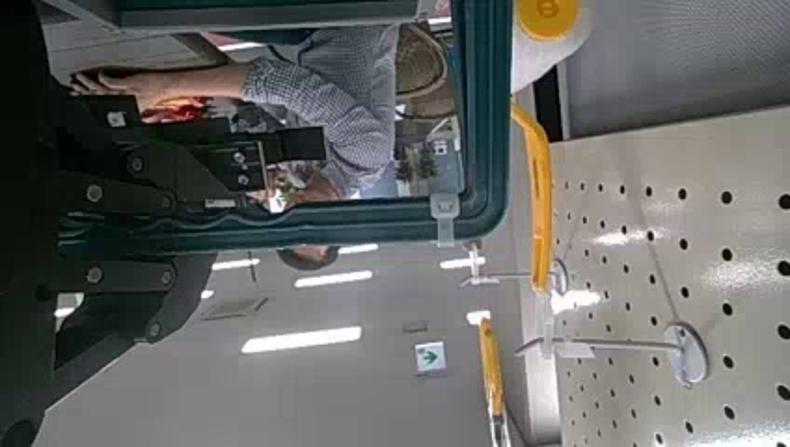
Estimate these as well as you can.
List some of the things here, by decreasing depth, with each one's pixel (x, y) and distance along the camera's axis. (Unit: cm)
1. ceiling light: [356, 276]; 364.1 cm
2. ceiling light: [276, 343]; 330.3 cm
3. yellow handled tool: [494, 390]; 40.1 cm
4. metal pegboard hook: [686, 352]; 23.5 cm
5. white pegboard: [690, 222]; 22.2 cm
6. yellow handled tool: [537, 144]; 21.5 cm

